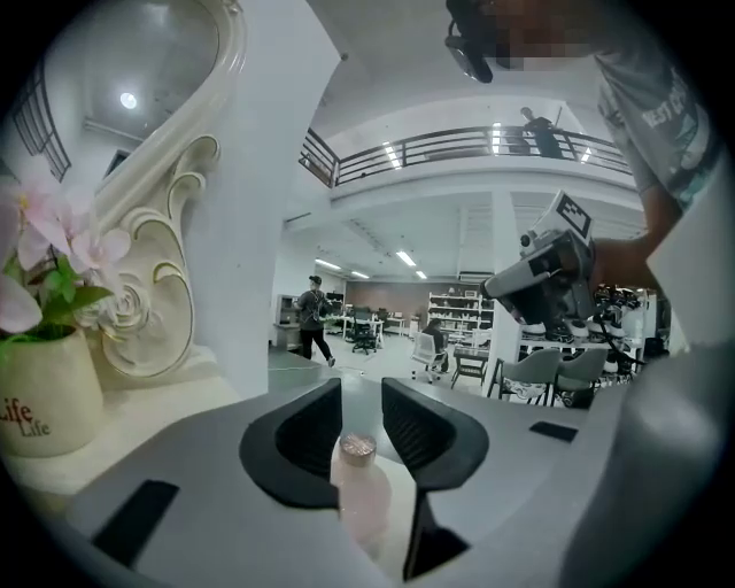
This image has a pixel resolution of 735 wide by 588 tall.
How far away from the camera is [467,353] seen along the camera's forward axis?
2.381 metres

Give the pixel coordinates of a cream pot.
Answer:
(47,395)

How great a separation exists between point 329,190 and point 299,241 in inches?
55.79

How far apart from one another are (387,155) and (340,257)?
2.831 m

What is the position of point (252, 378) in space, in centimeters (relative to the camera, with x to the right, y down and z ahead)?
(-20.5, 15.9, 26.4)

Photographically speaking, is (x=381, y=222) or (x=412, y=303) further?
(x=412, y=303)

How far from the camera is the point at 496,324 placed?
1.453 meters

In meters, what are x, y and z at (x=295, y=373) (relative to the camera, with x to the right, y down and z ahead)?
(-0.944, 1.127, 2.149)

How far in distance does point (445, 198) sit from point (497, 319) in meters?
1.492

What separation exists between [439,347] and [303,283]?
119.87 inches

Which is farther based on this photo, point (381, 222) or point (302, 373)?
point (381, 222)

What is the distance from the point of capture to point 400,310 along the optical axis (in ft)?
17.135

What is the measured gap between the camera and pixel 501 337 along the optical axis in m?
1.389

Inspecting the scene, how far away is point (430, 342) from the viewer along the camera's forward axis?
2.693m

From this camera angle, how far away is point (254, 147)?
22.9cm

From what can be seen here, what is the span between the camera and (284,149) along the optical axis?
289mm

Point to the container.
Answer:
(360, 487)

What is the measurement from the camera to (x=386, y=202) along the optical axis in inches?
83.79

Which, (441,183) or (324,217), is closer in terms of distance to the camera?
(441,183)
